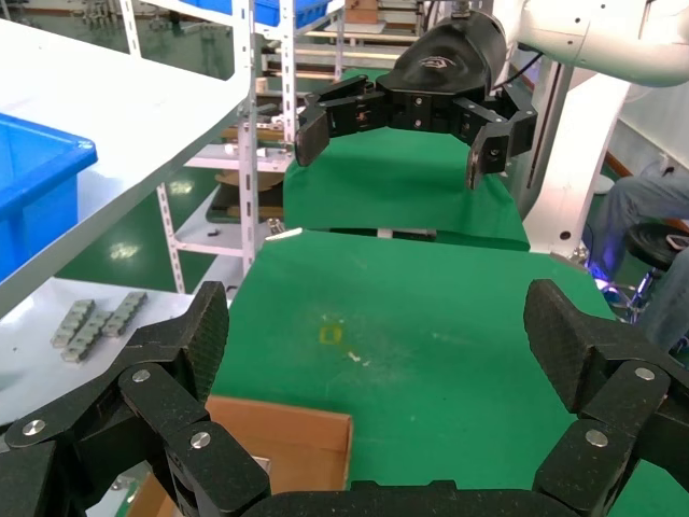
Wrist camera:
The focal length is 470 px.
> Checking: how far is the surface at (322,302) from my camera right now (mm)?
743
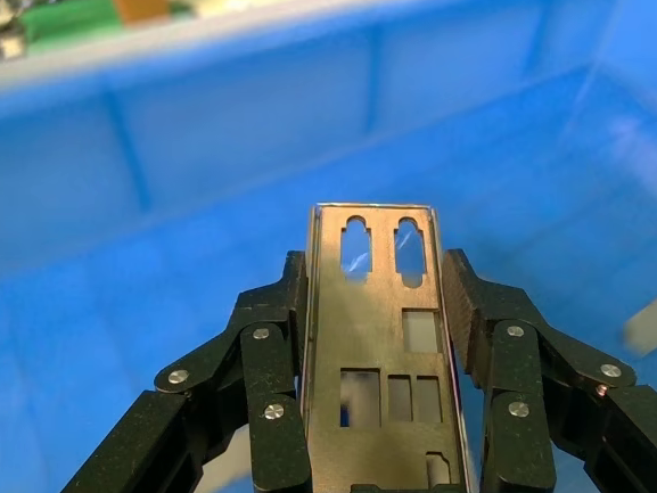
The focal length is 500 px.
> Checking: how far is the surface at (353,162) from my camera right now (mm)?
294
